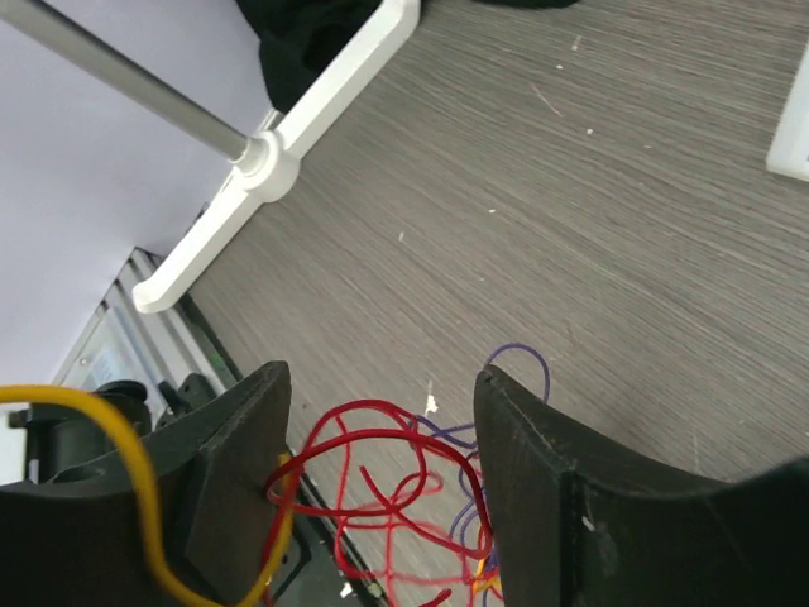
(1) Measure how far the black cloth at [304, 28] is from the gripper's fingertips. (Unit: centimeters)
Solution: Something like 41.0 cm.
